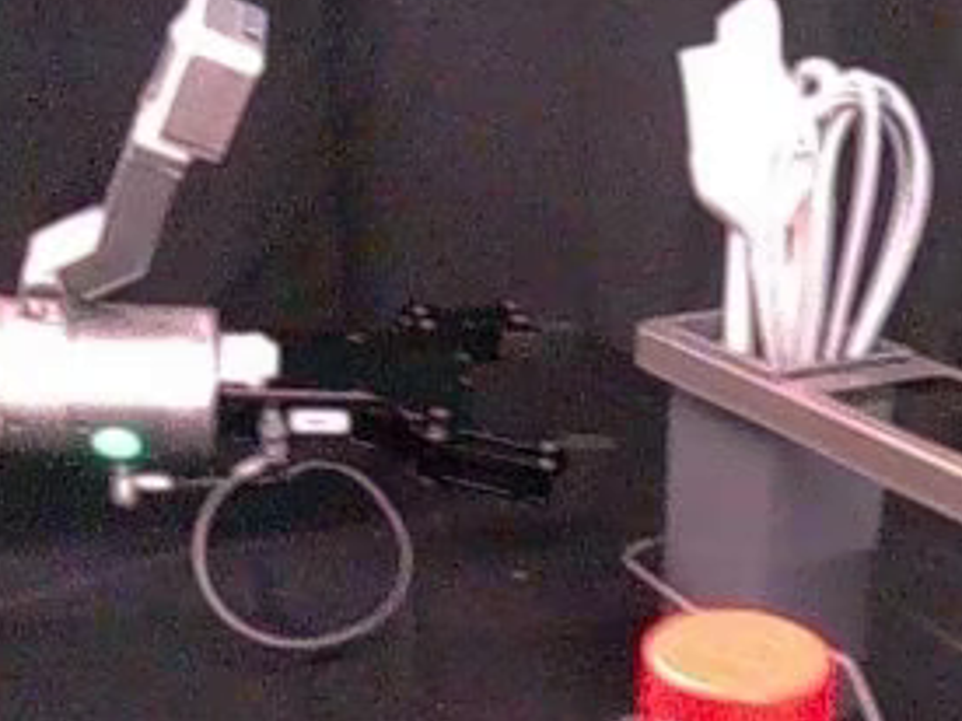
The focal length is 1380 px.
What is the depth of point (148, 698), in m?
0.53
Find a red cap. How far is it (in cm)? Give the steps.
Location: (732, 684)
Edges: (638, 717), (830, 717)
Size in the image = 830 - 638 = 192 px
Real size ≈ 2.9 cm
Distance from the camera = focal length · real size / size in the image = 1380 · 2.9 / 192 = 20.8 cm
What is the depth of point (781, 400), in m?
0.37
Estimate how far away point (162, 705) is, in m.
0.53
